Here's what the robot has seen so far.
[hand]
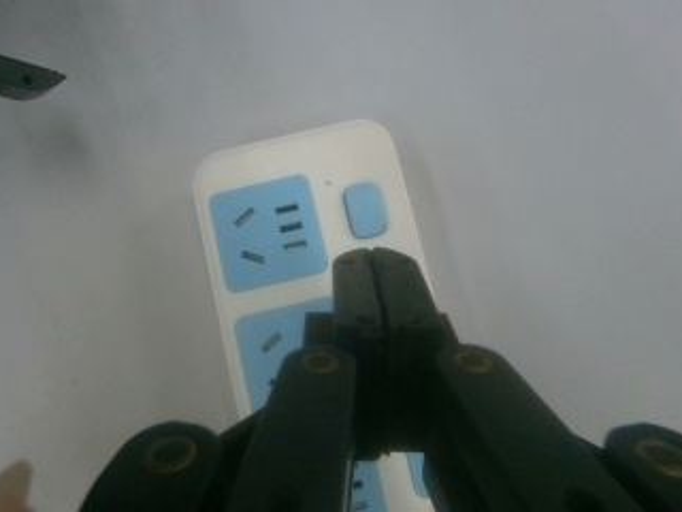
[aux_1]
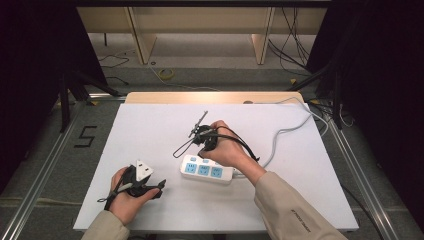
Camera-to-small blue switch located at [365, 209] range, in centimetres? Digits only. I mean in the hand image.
15.4
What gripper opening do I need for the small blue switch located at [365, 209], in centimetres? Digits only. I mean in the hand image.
1.2
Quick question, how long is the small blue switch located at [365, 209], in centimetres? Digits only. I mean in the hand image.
1.7
